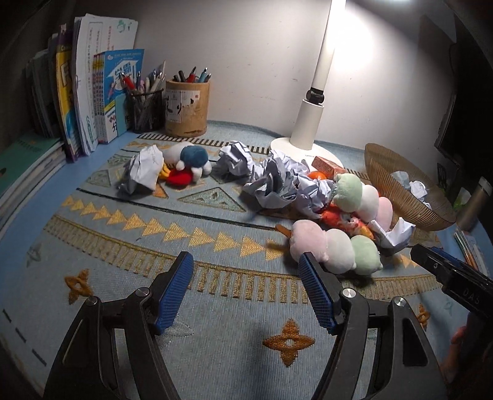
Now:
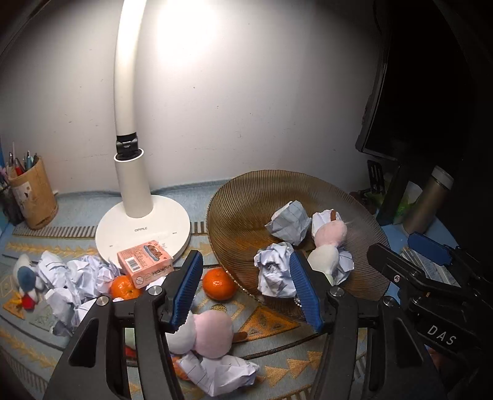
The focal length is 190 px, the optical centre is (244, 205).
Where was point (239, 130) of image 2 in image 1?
[370, 116]
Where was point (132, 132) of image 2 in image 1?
[322, 89]
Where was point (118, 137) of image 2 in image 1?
[311, 88]
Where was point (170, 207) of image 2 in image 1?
[323, 151]
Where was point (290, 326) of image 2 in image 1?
hidden
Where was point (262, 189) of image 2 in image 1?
[379, 158]
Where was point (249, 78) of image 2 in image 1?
[380, 85]
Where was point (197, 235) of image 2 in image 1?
hidden
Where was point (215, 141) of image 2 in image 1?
[355, 117]
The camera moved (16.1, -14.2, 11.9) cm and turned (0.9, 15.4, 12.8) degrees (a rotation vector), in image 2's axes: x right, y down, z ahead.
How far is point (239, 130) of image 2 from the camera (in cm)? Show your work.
In image 1: (370, 116)
Lens distortion: too large to triangulate
Depth ≈ 30.9 cm
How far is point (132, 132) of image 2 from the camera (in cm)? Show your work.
In image 1: (322, 89)
Lens distortion: too large to triangulate
Depth ≈ 20.2 cm
